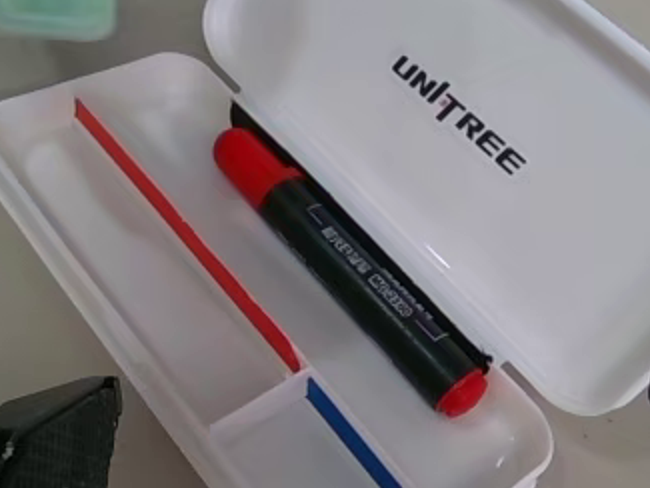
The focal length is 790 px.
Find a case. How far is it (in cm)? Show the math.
Location: (571, 199)
Edge pixels: (150, 403), (582, 2)
Apparent size = √((582 − 150)² + (403 − 2)²) = 589 px
Actual size ≈ 16.8 cm
Depth = focal length × actual size / apparent size = 790 × 16.8 / 589 = 22.5 cm
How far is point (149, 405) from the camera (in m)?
0.233
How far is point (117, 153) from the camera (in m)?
0.272
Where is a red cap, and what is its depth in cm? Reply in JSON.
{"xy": [243, 157], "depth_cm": 28.1}
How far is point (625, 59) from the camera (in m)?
0.221
